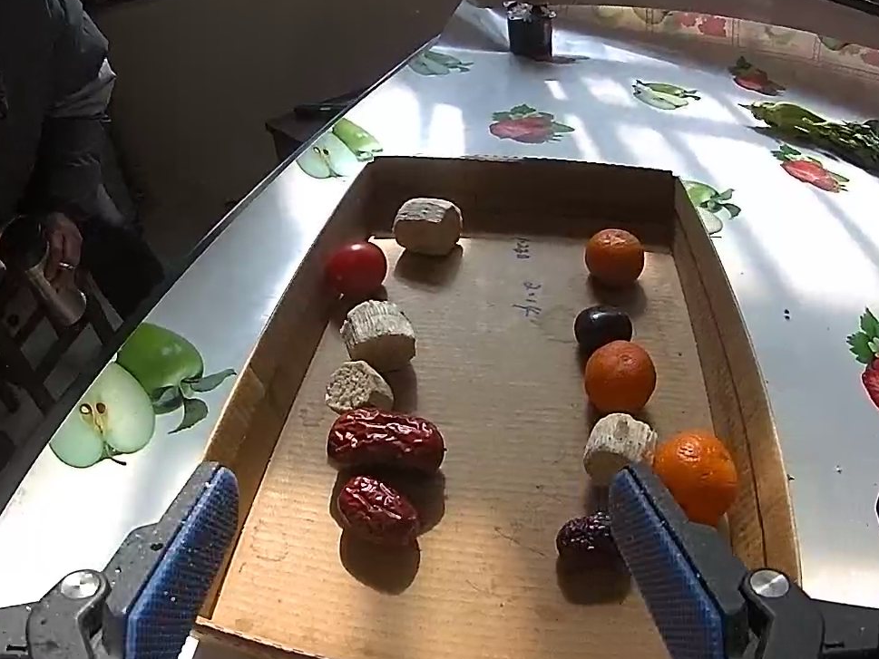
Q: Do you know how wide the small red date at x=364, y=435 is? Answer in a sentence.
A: The span of the small red date at x=364, y=435 from edge to edge is 21 millimetres.
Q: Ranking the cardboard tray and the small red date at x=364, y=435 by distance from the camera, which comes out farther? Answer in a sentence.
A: Comparing how far the cardboard tray and the small red date at x=364, y=435 are from the camera, the farther is the small red date.
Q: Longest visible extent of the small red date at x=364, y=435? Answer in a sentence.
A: Based on the photo, the length of the small red date at x=364, y=435 is estimated at 43 millimetres.
